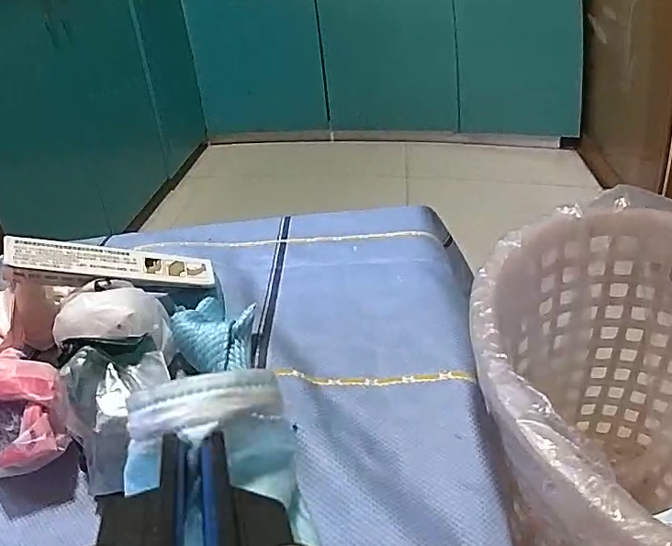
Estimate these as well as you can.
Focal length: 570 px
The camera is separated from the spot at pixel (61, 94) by 1.03 m.
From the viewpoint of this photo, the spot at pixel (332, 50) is 1.73 m away.
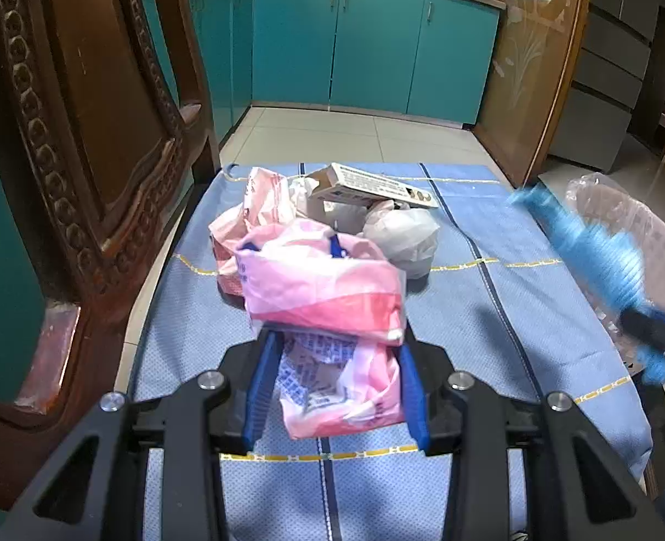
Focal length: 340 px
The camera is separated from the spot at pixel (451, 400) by 0.08 m.
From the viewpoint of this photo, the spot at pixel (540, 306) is 0.30 m away.
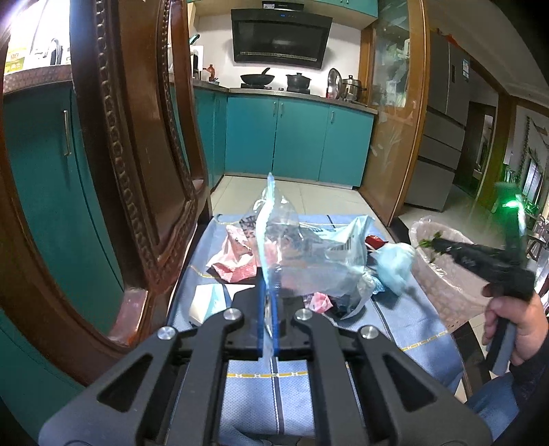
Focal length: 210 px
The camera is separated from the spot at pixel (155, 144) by 0.26 m.
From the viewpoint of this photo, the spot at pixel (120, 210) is 0.17 m away.
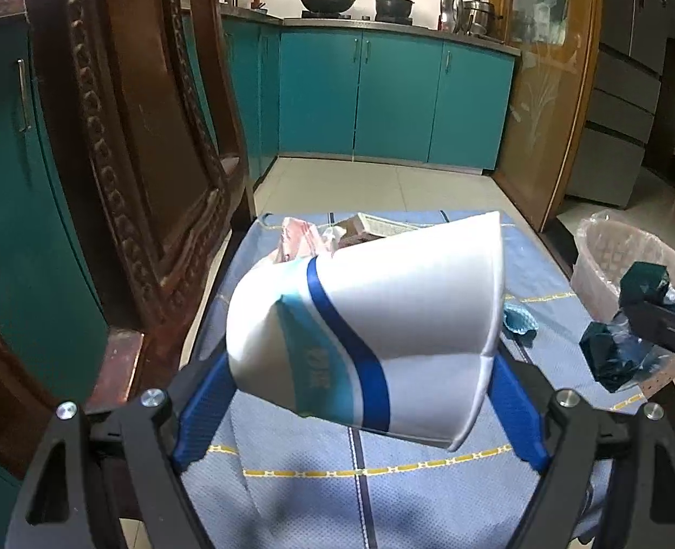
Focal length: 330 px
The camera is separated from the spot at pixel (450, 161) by 1.77 m.
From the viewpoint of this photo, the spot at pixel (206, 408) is 0.08 m away.
